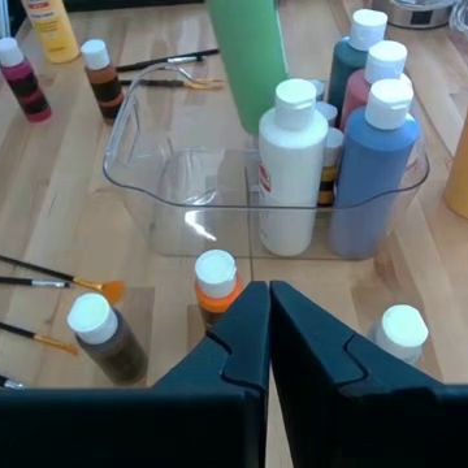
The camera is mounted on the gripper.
How wide do my fingers need to spread to hold the dark bottle at <105, 338>?
About 3.0 cm
Tell which is farther away: the yellow bottle at <57, 52> or the blue bottle at <381, 130>.
The yellow bottle
the blue bottle at <381, 130>, width
About 4.4 cm
